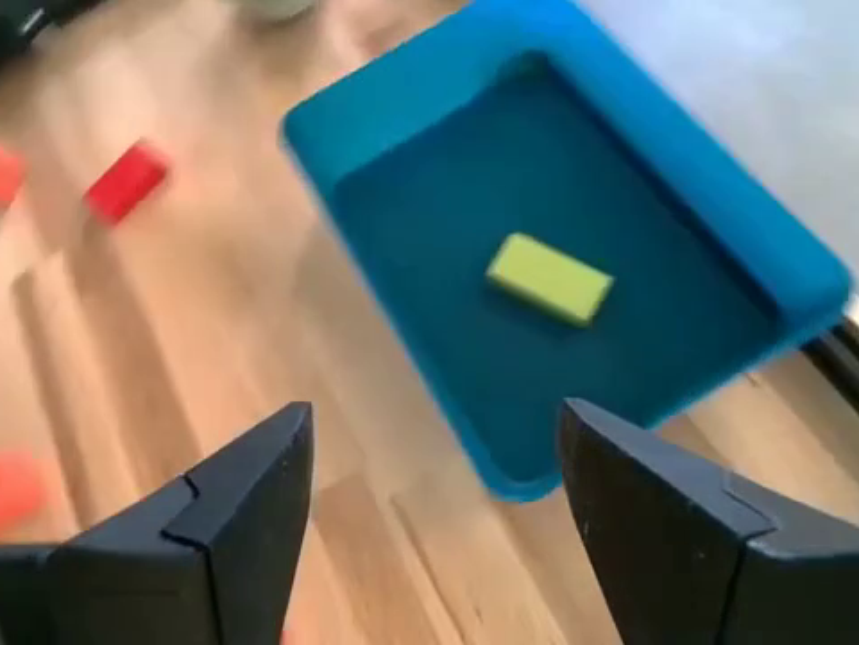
[request] Numbering them 1 and 2 from the left in this photo, which gets number 1, the yellow-green block at pixel (541,275) or the red bar block at pixel (135,176)?
[A] the red bar block [B] the yellow-green block
[reply] [A]
[request] To push the yellow-green block at pixel (541,275) toward the red bar block at pixel (135,176), should I put my hand on the right or left side of the yellow-green block at pixel (541,275), as seen from the camera?
[A] left [B] right
[reply] [B]
